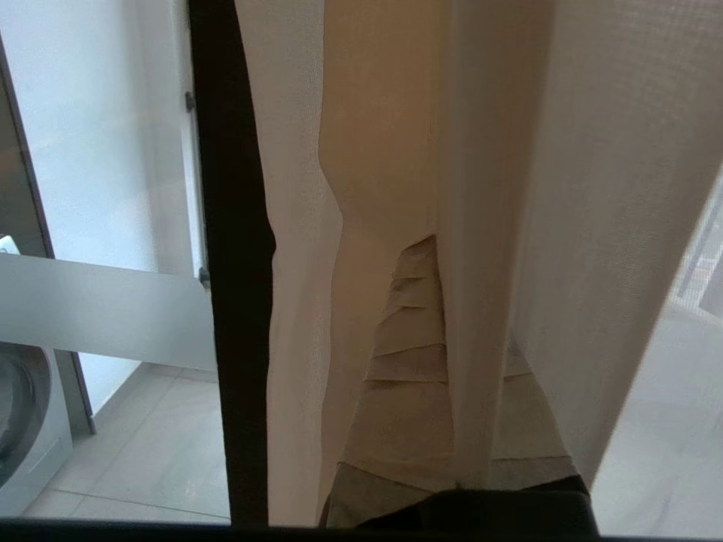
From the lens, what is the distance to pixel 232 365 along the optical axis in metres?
0.316

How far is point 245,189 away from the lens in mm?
264

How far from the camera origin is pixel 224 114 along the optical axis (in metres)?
0.251

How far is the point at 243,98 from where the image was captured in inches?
9.79

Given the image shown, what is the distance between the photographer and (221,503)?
4.887ft

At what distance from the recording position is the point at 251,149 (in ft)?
0.845

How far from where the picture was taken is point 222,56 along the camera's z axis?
0.790ft

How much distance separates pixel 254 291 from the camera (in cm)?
28.6
